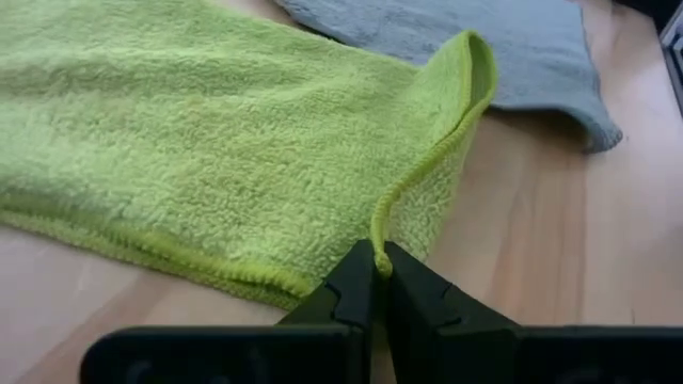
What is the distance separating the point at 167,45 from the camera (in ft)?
0.542

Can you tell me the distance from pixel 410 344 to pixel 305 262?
0.050 m

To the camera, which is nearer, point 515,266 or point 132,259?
point 132,259

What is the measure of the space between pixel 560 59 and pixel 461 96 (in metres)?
0.152

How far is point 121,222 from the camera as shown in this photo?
4.31 inches

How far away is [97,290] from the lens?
0.329 ft

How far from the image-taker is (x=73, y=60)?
0.142 m

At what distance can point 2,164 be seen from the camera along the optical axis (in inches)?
4.27

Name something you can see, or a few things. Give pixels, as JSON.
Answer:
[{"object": "green towel", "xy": [378, 238]}]

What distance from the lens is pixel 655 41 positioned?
14.34 inches

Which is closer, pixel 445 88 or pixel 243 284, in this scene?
pixel 243 284

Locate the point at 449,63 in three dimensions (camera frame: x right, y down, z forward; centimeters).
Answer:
(5.6, -7.1, 18.4)

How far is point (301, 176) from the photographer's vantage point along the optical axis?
0.136 m

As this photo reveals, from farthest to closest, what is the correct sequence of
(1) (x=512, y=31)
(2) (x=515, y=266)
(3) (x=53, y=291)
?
(1) (x=512, y=31)
(2) (x=515, y=266)
(3) (x=53, y=291)

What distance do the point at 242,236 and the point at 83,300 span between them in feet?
0.155

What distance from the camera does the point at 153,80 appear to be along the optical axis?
0.149 m

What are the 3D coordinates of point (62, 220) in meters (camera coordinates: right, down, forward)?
(-0.090, 0.008, 0.109)

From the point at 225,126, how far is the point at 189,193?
0.121 ft
